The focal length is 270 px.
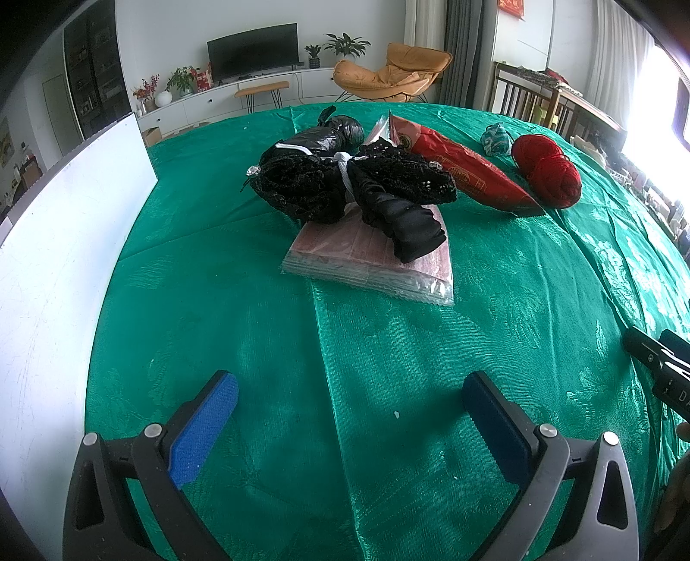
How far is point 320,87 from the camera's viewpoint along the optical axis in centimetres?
188.7

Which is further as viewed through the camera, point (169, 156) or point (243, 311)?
point (169, 156)

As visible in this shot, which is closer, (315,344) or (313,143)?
(315,344)

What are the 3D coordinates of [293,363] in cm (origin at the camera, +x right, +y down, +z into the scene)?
(-2.5, 3.1, 11.9)

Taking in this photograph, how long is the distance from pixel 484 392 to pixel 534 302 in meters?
0.084

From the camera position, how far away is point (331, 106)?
0.706ft

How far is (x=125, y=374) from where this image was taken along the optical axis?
0.357ft

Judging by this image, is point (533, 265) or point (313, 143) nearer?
point (533, 265)

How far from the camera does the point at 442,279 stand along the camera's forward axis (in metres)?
0.142

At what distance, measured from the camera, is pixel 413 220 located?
0.426ft

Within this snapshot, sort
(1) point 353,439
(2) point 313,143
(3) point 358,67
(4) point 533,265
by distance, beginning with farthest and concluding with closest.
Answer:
(3) point 358,67 > (2) point 313,143 > (4) point 533,265 > (1) point 353,439

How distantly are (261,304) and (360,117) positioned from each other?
333mm

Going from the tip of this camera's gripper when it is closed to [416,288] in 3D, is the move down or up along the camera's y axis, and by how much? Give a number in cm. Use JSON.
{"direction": "up", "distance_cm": 3.8}

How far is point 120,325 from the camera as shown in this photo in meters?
0.128

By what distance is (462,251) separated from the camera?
16.0cm

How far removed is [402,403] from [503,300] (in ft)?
0.279

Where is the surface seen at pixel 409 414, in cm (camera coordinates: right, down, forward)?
(2.6, 5.0, 10.3)

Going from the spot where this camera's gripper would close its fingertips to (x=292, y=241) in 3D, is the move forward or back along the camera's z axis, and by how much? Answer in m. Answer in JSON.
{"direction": "forward", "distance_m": 0.036}

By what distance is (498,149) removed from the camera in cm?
25.6

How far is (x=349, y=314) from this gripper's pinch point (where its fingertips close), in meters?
0.026

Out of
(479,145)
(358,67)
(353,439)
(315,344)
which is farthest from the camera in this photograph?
(358,67)

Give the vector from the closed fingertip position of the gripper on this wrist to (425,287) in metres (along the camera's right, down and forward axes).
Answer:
(0.042, -0.039, 0.008)

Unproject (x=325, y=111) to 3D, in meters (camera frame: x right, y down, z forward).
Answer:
(-0.022, -0.179, 0.214)

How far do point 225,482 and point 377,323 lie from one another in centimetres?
10.5

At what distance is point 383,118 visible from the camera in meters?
0.221

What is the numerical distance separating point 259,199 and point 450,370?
18.5cm

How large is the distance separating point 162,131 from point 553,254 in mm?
3046
